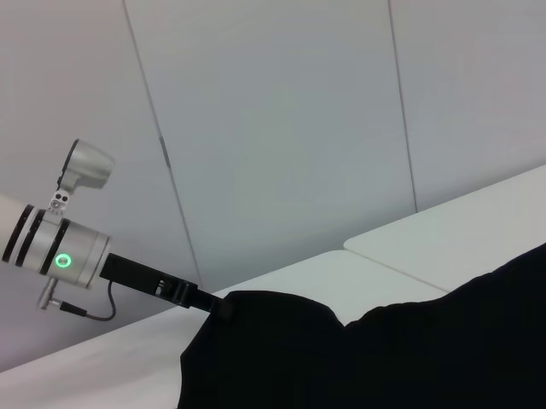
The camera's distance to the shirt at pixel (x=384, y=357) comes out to 19 inches.
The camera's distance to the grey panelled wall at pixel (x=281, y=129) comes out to 31 inches.
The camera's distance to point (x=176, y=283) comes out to 20 inches.
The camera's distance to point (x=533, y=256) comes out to 24 inches.
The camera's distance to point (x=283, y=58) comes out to 30 inches.
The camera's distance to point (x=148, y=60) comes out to 28 inches.
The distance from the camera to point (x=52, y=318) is 28 inches.
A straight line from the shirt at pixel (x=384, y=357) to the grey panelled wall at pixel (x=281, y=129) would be 16 inches long.
